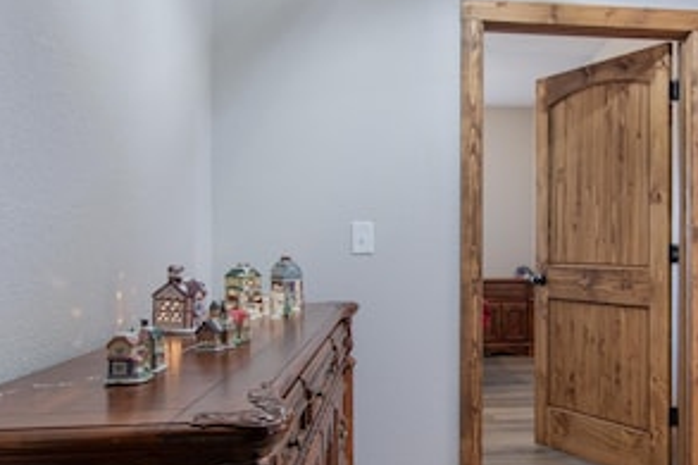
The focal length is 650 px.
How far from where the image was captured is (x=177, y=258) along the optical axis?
91.3 inches

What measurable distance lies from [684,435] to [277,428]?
2.53 m

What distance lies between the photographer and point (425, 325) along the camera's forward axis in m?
2.71

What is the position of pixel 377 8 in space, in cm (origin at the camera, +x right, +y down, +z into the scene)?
(14, -92, 276)

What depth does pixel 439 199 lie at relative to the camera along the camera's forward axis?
272cm

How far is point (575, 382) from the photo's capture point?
3394 mm

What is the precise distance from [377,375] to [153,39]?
1.49 metres

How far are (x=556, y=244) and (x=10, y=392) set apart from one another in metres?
3.06

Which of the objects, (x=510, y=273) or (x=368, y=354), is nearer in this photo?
(x=368, y=354)

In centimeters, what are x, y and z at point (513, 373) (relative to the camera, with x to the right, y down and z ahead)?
(151, 128, 569)

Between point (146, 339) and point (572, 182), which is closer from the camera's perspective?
point (146, 339)

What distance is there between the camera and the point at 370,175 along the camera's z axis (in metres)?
2.75

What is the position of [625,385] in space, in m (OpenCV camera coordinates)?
(1.39, 0.77, 3.05)

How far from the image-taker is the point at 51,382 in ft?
3.85

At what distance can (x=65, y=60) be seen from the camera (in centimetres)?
148

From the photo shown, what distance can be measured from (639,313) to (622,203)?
56 cm

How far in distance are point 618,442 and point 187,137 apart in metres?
2.43

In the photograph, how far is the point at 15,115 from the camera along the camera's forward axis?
1287 mm

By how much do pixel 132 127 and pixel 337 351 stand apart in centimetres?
82

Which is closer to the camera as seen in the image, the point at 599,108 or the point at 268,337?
the point at 268,337

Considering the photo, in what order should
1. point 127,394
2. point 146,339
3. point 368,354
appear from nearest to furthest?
point 127,394 → point 146,339 → point 368,354

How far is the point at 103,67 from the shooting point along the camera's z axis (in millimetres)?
1676

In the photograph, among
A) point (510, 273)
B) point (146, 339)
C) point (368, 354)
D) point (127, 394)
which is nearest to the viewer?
point (127, 394)
